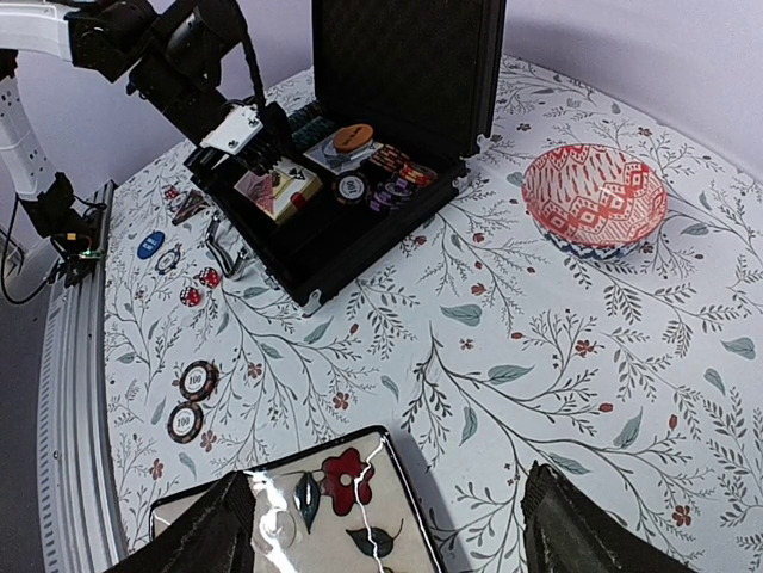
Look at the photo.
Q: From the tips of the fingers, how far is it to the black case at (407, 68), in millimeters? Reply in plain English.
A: Measured at the fingertips, my distance to the black case at (407, 68) is 416 mm.
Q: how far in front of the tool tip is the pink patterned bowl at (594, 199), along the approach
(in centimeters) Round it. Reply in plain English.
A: The along-axis distance from the fingertips to the pink patterned bowl at (594, 199) works out to 26 cm.
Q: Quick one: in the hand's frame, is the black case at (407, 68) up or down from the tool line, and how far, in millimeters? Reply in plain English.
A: For the arm to point straight at the black case at (407, 68), its up/down shift in the end effector's frame is 129 mm up.
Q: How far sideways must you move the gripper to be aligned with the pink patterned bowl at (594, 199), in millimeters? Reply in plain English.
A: With respect to the gripper tips, the lateral displacement of the pink patterned bowl at (594, 199) is 186 mm right.
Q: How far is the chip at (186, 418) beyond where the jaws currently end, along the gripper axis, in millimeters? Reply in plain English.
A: Along where the gripper points, the separation between its tips and the chip at (186, 418) is 175 mm.
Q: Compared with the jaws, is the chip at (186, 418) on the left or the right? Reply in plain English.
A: To center on the chip at (186, 418), the arm must translate left.
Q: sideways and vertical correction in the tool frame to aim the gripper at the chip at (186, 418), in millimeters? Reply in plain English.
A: Aligning the claw with the chip at (186, 418) in the gripper frame takes 174 mm left and 154 mm down.
